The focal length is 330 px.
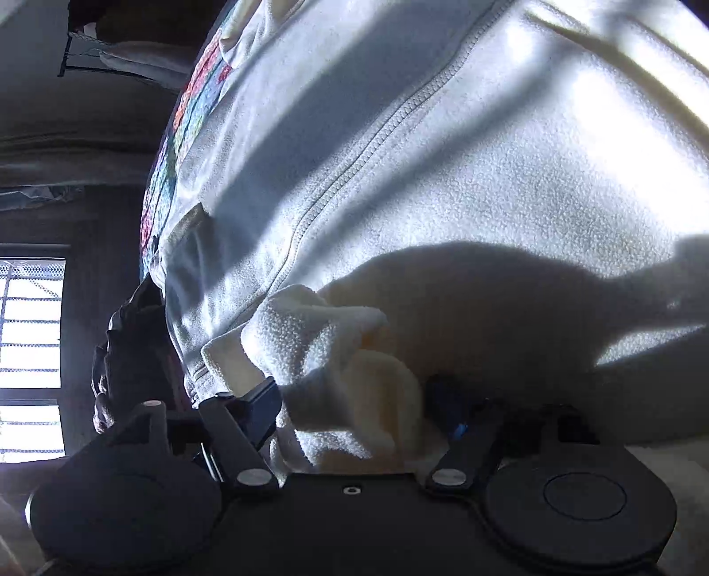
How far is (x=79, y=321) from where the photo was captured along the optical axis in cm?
103.5

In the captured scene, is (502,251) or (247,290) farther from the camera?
(247,290)

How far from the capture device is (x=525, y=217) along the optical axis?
10.4cm

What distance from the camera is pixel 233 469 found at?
0.058 meters

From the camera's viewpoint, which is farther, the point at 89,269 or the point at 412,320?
the point at 89,269

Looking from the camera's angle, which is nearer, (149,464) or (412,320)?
(149,464)

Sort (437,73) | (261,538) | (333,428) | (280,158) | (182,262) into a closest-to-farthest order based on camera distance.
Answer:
(261,538) < (333,428) < (437,73) < (280,158) < (182,262)

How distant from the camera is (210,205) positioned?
0.326m

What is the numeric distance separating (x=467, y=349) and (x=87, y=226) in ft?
5.558

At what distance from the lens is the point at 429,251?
139mm

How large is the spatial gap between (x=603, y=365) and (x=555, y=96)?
94mm

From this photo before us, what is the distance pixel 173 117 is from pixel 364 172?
916mm

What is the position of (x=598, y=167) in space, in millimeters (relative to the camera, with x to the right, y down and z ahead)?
(81, -46, 78)

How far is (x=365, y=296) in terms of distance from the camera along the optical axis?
6.64 inches

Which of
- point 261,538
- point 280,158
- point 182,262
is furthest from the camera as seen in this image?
point 182,262

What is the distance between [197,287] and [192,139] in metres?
0.336

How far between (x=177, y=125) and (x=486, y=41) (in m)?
0.823

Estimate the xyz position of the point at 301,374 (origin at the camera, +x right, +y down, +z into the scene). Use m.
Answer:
(-0.017, 0.023, 0.112)

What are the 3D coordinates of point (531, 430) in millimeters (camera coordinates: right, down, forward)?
(47, 32, 73)

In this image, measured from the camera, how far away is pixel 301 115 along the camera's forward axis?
0.702 ft

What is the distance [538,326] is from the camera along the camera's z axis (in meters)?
0.104

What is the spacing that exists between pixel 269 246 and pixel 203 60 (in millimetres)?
658

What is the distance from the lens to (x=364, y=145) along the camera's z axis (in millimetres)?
168
